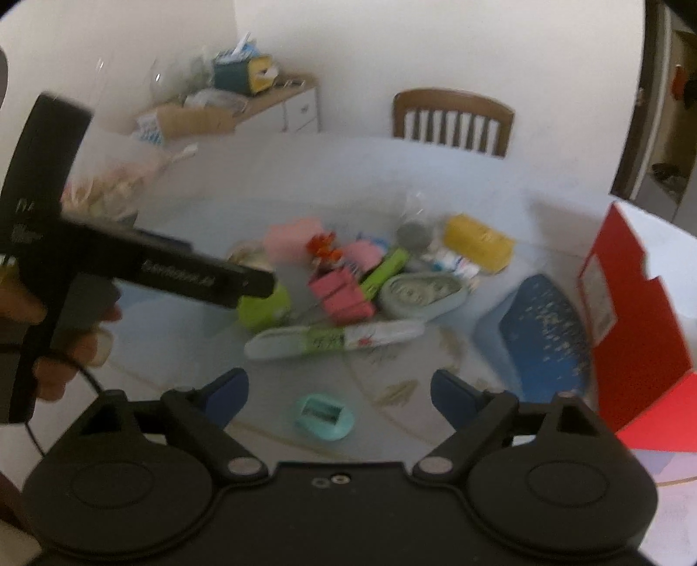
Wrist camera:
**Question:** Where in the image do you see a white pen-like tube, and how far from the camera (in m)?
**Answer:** (331, 338), 0.274 m

